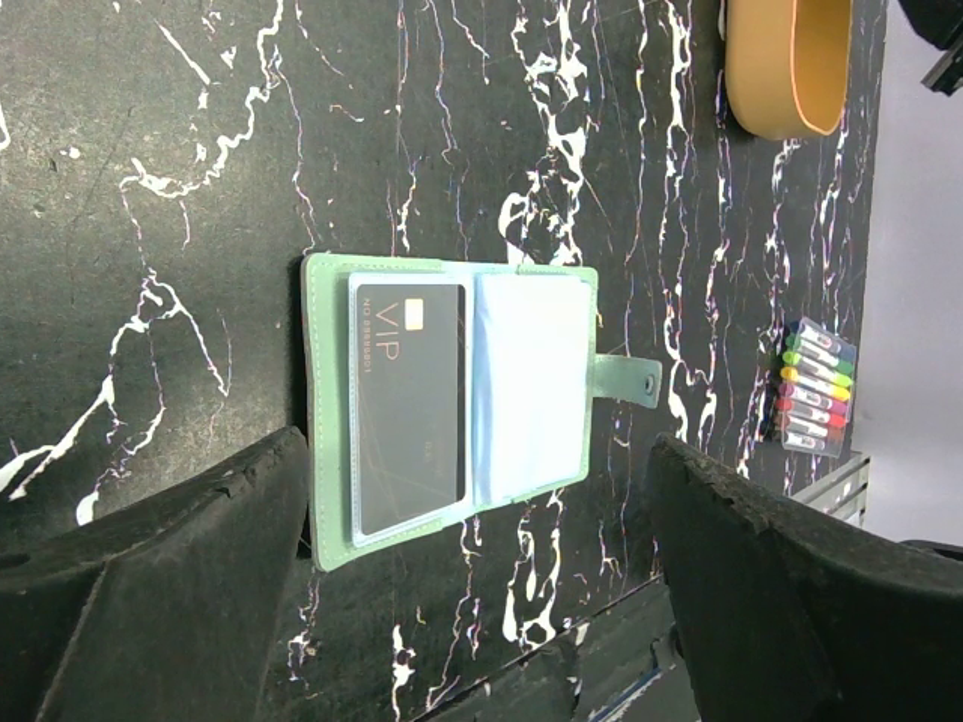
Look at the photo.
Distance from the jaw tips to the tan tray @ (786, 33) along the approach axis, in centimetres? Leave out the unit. 29.0
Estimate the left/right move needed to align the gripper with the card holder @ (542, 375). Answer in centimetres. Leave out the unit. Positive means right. 2.8
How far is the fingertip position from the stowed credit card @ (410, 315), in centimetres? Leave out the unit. 9.2
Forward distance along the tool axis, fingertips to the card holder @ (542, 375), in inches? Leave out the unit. 3.9
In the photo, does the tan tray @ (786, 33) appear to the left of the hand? No
